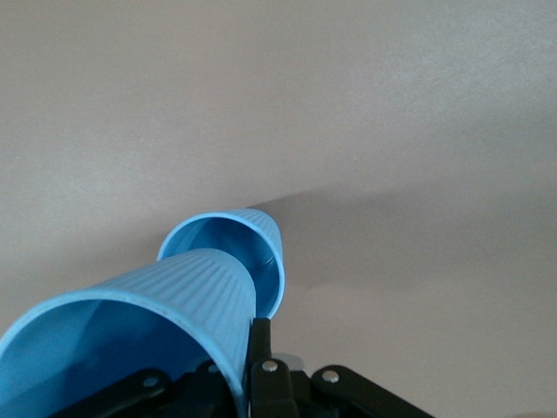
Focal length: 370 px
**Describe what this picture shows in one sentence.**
A black gripper holds a ribbed light blue cup, with another blue cup just beyond it against a plain greyish surface.

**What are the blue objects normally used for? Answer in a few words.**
Holding drinks

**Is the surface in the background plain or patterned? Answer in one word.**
Plain

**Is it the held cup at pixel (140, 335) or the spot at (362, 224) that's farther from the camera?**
The spot at (362, 224).

